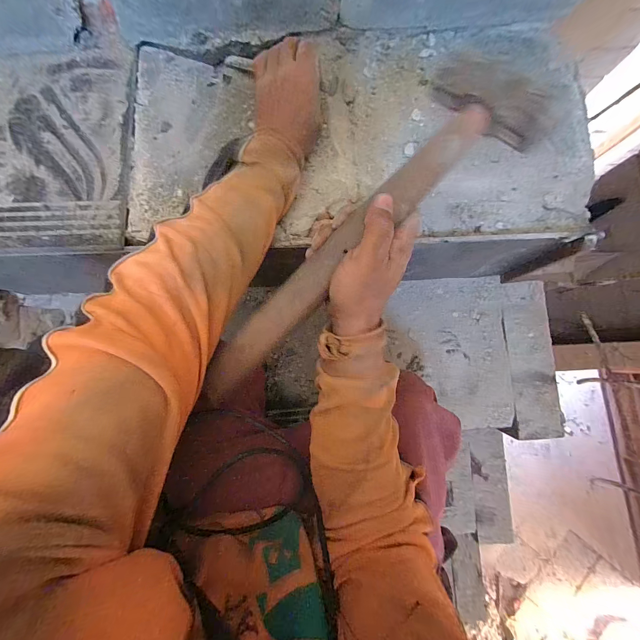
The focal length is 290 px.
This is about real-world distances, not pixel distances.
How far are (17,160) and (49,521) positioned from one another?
1.459 ft

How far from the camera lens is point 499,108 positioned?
219 millimetres

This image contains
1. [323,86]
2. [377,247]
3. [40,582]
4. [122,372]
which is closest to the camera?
[40,582]

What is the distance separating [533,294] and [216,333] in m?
0.53

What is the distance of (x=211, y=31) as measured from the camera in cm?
37.2

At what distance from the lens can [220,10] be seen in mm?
351

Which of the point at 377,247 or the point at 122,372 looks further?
the point at 377,247

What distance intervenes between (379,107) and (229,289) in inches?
12.35

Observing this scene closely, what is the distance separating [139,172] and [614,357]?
1535 mm

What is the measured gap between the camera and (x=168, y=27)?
36.6 centimetres

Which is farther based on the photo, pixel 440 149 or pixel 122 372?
pixel 440 149

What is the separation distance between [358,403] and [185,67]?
1.558ft

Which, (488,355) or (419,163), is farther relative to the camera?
(488,355)

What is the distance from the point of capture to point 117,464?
16.4cm

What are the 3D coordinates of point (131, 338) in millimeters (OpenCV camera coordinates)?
(-126, 12, 196)

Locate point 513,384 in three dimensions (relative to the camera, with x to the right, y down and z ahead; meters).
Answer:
(0.333, 0.111, 0.506)

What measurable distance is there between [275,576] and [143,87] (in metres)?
0.58

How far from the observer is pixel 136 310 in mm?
216

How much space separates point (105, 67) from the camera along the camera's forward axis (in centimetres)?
38.0

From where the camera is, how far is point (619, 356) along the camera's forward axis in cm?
107.3

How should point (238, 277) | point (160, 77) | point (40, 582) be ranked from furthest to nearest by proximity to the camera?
point (160, 77), point (238, 277), point (40, 582)

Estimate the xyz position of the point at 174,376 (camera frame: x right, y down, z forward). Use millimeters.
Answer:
(-100, 39, 203)

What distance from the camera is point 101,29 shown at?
37.9 cm
